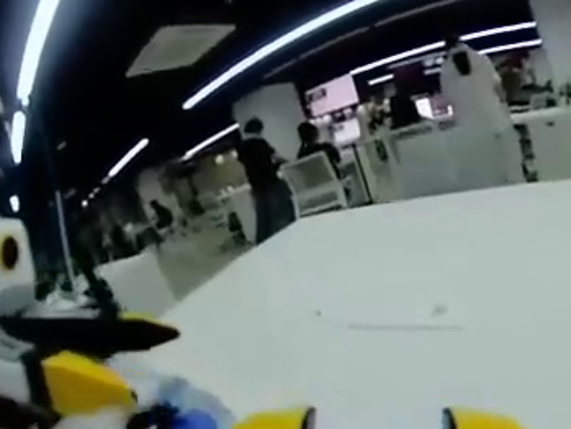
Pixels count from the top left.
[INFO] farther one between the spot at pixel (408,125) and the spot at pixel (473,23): spot at pixel (473,23)
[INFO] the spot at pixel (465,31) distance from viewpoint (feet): 14.1
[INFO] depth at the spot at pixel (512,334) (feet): 1.0
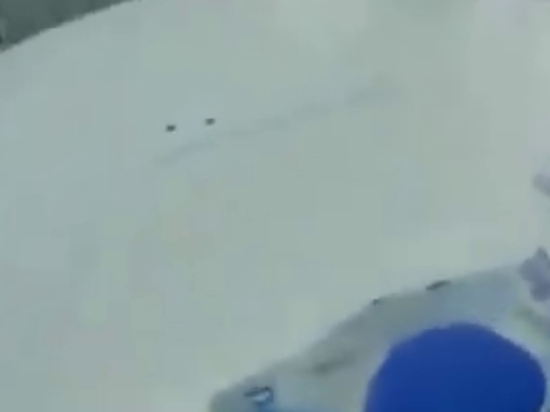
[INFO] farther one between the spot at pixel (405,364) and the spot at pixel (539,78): spot at pixel (539,78)
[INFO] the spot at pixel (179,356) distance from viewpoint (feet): 0.6
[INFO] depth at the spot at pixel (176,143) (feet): 1.1
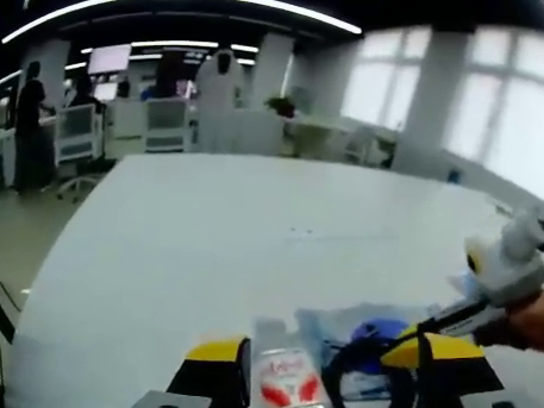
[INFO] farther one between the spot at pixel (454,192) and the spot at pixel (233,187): spot at pixel (454,192)
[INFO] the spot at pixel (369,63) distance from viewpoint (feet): 11.7
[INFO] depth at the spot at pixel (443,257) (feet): 1.5
